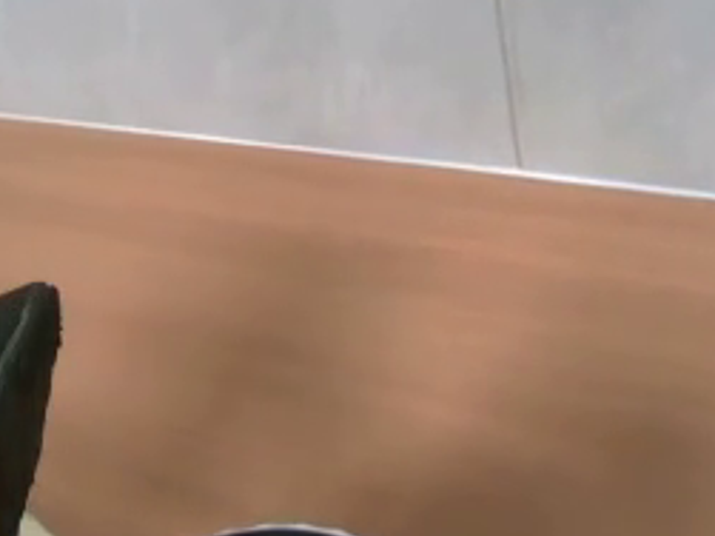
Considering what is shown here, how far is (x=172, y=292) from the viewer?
0.75 m

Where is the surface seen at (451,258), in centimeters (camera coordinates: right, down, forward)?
(7.0, -0.7, 69.6)

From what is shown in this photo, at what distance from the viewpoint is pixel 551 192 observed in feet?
2.30

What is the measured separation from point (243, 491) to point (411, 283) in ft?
0.66

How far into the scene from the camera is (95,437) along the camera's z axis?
0.64 meters

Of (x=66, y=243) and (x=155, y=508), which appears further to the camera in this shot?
(x=66, y=243)

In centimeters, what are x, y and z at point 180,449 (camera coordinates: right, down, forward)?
(-11.6, 12.0, 61.4)

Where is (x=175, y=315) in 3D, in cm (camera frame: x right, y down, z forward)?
(-14.1, 3.7, 72.6)

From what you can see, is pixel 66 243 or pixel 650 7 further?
pixel 66 243

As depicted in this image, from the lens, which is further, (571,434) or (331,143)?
(331,143)

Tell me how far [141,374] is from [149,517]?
0.445 ft

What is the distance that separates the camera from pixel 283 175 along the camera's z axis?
2.659ft

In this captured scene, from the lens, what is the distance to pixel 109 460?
2.044ft

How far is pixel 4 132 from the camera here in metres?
0.99

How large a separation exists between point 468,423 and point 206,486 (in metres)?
0.17

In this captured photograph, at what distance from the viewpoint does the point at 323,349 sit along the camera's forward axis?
655mm

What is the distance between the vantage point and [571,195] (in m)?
0.69

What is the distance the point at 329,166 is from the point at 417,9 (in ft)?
0.58

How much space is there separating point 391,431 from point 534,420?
8.8 centimetres

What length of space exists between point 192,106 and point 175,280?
7.17 inches

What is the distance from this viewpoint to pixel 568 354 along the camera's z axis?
59.8cm
